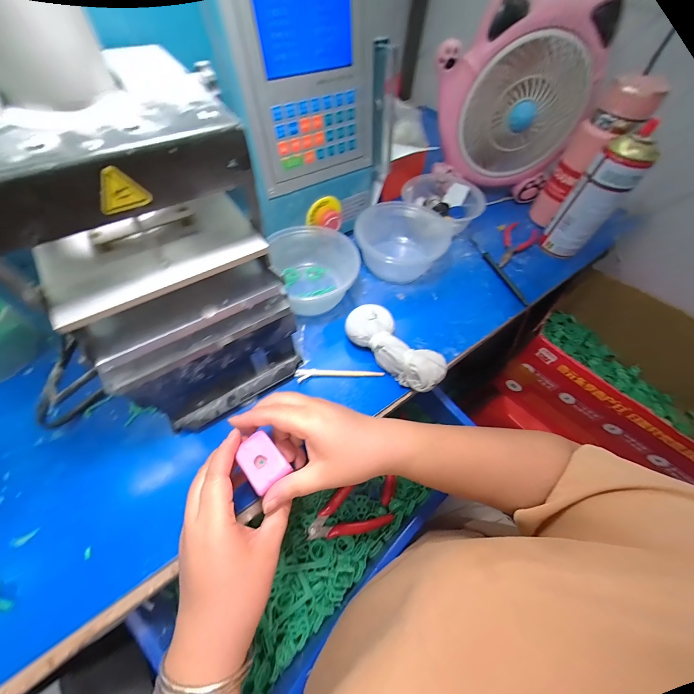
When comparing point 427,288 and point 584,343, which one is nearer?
point 427,288

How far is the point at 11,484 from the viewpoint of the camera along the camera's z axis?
0.287 metres

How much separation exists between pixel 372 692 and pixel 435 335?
0.337 meters

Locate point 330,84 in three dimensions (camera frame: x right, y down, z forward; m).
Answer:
(-0.018, -0.295, 0.328)

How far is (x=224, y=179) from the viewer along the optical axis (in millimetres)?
170

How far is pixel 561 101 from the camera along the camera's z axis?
0.447 metres

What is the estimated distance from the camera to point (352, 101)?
347mm

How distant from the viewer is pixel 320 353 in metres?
0.378

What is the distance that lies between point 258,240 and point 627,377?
2.758ft

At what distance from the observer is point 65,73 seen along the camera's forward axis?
0.156 meters

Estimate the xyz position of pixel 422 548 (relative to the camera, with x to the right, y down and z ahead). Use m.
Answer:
(0.067, 0.180, 0.261)

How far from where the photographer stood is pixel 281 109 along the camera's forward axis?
312mm

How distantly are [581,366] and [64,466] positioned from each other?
71.9 centimetres

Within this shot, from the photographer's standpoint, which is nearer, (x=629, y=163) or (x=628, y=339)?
(x=629, y=163)

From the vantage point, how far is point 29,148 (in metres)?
0.128

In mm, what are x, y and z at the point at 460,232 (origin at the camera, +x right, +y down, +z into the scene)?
(197, -200, 507)

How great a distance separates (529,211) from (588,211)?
13.9 centimetres

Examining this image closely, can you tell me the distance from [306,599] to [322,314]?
1.155 ft

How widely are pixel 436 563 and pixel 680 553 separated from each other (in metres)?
0.150

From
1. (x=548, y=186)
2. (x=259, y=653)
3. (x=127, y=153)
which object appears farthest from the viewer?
(x=548, y=186)

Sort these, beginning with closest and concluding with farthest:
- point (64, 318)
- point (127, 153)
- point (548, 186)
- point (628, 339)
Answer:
1. point (127, 153)
2. point (64, 318)
3. point (548, 186)
4. point (628, 339)

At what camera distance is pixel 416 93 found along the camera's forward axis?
2.625 feet

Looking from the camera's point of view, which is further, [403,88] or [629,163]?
[403,88]
